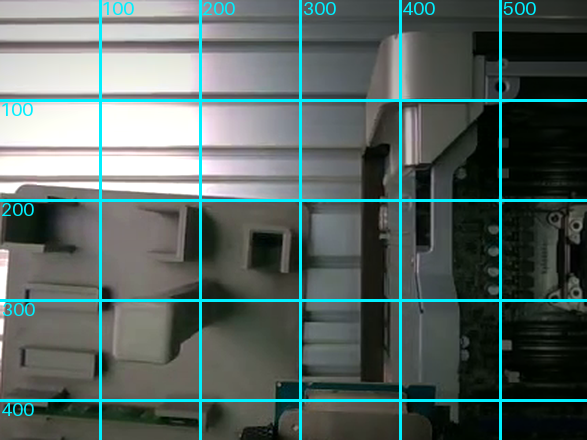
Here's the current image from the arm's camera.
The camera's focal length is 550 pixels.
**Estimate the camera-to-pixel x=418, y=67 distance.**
22.9 centimeters

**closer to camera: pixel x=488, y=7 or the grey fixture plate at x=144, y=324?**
the grey fixture plate at x=144, y=324

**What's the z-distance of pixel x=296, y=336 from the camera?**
39.3 centimeters

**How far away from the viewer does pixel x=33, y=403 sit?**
37.8 centimeters

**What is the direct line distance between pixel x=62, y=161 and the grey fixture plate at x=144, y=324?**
21.1 centimeters

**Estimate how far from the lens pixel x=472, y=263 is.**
37.0 centimeters

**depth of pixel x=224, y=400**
39.3 centimeters

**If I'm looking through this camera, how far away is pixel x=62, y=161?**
41.6 centimeters

